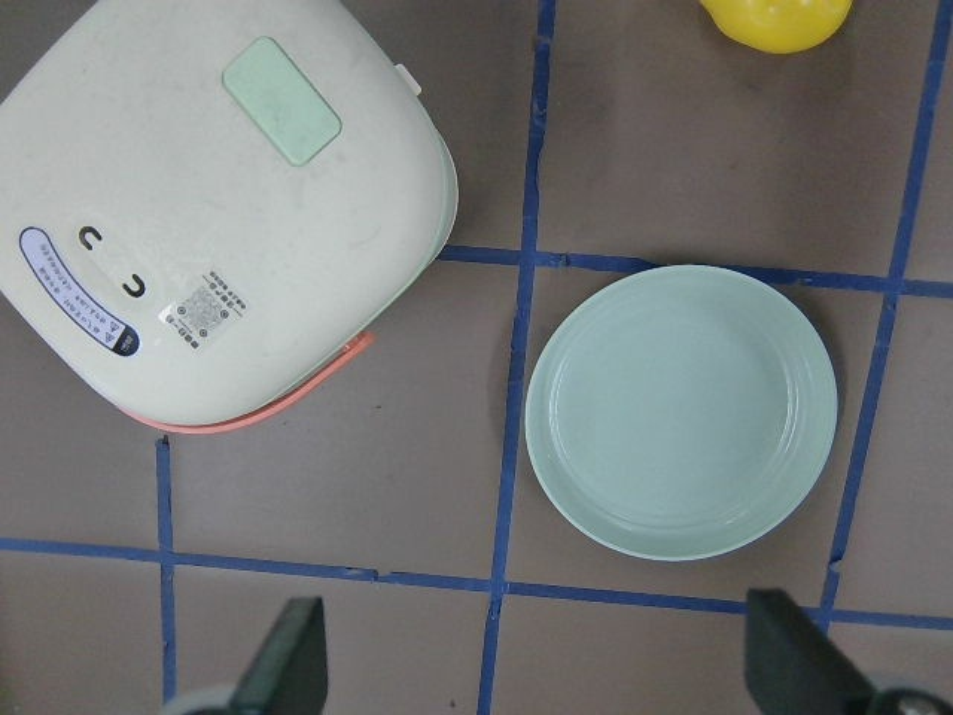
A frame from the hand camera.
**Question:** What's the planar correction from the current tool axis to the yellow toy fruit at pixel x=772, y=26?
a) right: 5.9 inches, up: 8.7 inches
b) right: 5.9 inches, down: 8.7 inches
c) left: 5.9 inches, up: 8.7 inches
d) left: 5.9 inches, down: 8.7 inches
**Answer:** a) right: 5.9 inches, up: 8.7 inches

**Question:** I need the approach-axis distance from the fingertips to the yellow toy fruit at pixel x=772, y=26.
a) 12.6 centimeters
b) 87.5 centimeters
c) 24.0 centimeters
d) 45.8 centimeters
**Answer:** c) 24.0 centimeters

